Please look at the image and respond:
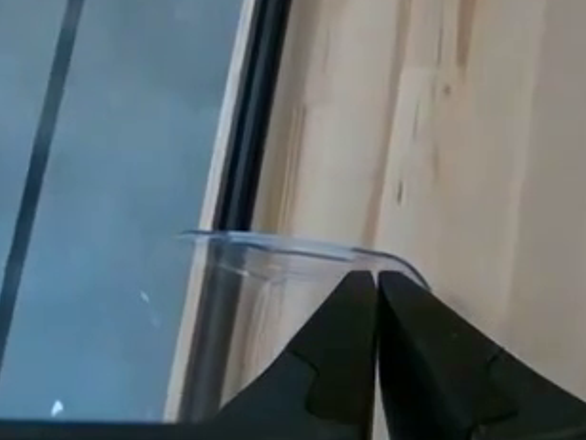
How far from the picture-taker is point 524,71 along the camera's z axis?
0.37 meters

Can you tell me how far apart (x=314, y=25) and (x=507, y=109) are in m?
0.16

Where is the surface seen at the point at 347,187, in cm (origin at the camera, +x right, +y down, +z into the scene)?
(3.7, -2.2, 41.4)

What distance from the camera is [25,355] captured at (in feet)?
5.77

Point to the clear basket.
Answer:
(280,250)

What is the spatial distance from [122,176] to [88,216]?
0.15 metres

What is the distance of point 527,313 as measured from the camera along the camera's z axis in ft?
1.14

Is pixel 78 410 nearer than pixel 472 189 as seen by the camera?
No

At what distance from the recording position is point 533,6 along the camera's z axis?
37.2cm

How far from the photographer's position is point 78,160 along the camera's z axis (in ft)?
5.85

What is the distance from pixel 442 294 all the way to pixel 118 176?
4.758 feet

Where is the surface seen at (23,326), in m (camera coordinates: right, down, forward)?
(-0.755, 0.298, 1.781)

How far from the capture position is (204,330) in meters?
0.43

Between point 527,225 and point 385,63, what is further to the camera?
point 385,63

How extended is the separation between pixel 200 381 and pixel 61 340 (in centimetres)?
140.0

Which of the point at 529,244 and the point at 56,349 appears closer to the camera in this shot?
the point at 529,244

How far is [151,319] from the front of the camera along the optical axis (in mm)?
1568

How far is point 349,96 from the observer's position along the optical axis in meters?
0.42
